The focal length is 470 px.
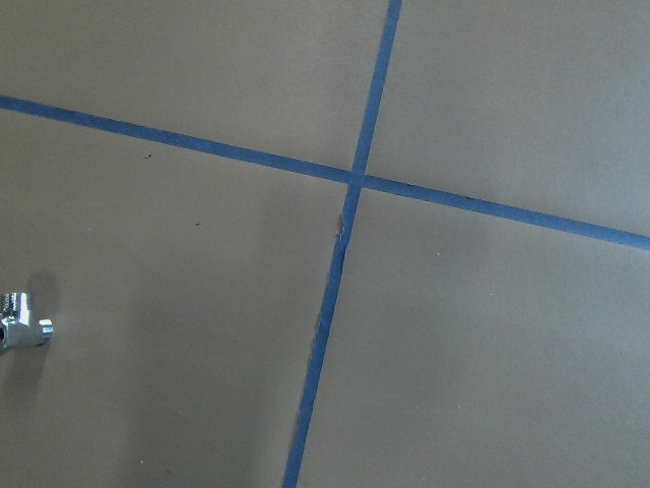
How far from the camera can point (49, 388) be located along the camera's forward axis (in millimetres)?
337

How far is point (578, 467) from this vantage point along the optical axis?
342 mm

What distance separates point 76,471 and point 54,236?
0.170 metres

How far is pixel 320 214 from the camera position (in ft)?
1.170

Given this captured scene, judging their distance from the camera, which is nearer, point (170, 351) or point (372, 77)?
point (170, 351)

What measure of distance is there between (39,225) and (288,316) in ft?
0.652

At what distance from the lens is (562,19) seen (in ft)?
1.243

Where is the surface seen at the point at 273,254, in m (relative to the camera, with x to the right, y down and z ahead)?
(-0.039, 0.009, 0.352)

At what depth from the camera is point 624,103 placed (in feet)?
1.222

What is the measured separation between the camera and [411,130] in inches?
14.39

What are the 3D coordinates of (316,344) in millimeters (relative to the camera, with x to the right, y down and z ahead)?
(-7, 75, 346)

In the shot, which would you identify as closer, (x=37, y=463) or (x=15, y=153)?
(x=37, y=463)

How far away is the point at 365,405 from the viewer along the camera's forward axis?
1.123ft

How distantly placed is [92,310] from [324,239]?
178 mm

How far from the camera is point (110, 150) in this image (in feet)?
1.173

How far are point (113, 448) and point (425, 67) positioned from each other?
368 millimetres

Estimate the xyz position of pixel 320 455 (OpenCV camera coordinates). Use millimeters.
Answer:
(-4, 153, 337)

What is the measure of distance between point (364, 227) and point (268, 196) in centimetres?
7.6

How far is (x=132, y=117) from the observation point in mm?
361

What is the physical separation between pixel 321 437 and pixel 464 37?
0.327 m
